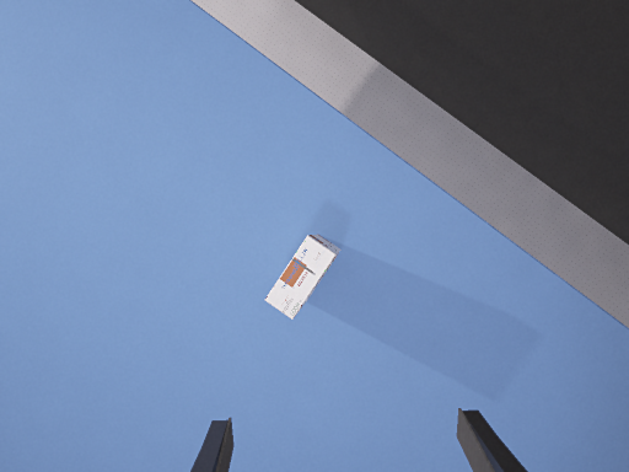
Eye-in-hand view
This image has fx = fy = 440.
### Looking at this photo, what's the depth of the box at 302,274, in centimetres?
38.7 centimetres, roughly.

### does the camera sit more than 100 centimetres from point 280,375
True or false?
false

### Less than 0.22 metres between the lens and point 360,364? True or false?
false

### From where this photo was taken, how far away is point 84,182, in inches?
It's 20.2 inches away.

